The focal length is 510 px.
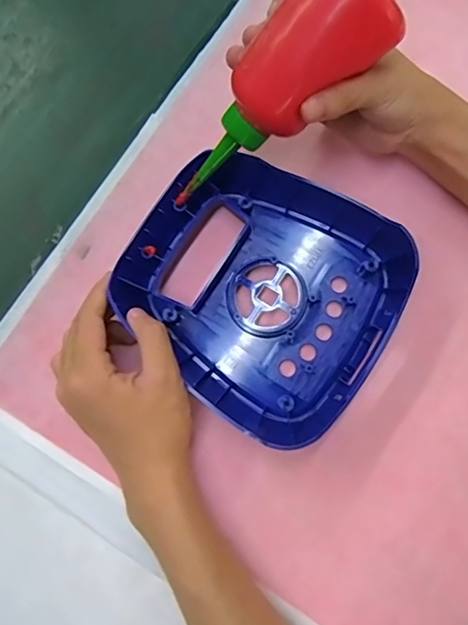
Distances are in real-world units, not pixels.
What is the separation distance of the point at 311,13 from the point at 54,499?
0.34m

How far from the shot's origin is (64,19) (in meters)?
0.42

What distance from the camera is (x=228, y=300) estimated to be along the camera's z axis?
0.36 meters

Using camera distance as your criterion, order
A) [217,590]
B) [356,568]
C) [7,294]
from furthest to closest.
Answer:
[7,294] → [356,568] → [217,590]

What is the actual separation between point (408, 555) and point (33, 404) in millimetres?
276

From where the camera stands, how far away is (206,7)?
42.3 cm

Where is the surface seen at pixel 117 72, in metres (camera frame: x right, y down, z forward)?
(-0.094, -0.197, 0.415)

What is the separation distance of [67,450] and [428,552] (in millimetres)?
255

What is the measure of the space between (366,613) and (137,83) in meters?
0.42

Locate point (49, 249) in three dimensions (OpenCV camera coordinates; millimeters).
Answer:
(-137, -48, 387)

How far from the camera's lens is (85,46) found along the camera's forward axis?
0.42 m

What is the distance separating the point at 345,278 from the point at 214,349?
0.11m

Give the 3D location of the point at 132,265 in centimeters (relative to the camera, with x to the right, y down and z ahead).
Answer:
(-6.8, -3.2, 34.9)

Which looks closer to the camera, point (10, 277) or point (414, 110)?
point (414, 110)

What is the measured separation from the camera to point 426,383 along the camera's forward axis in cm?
35.4

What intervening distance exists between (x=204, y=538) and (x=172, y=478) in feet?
0.13

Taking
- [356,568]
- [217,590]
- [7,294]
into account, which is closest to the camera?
[217,590]

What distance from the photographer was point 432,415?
35.0 cm

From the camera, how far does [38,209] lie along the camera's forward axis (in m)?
0.39

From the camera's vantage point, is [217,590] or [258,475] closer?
[217,590]

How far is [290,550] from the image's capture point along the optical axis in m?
0.34

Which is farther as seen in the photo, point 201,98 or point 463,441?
point 201,98

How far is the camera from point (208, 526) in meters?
0.31
